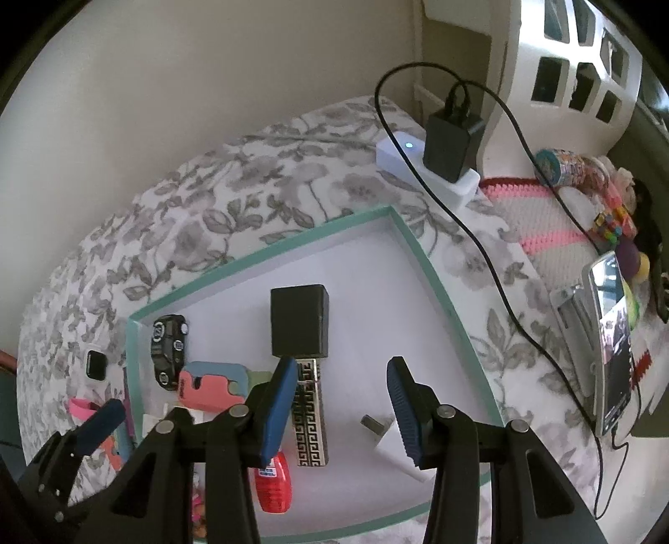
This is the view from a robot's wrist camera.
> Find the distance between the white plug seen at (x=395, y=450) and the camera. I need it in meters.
0.127
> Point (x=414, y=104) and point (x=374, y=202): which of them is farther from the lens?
point (x=414, y=104)
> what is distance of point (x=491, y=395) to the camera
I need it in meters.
0.143
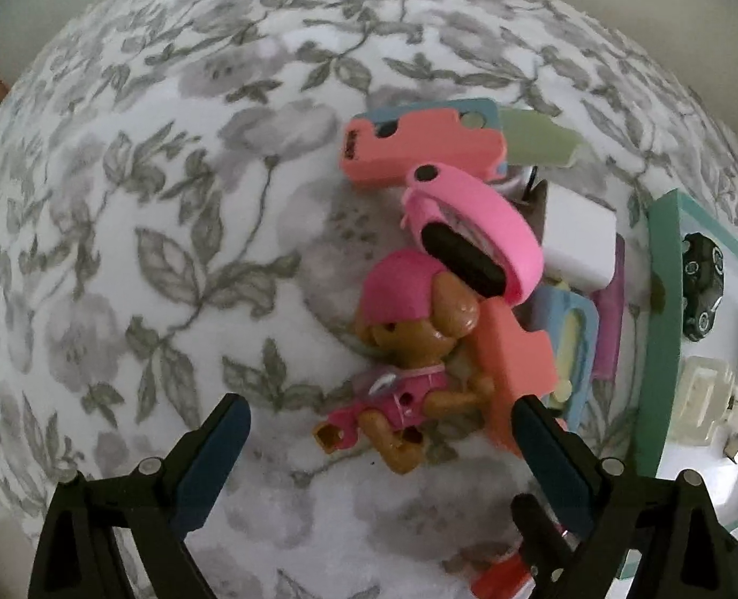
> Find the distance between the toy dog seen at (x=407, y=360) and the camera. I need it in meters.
0.112
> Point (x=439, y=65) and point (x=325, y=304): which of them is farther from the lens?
point (x=439, y=65)
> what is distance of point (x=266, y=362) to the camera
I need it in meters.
0.133
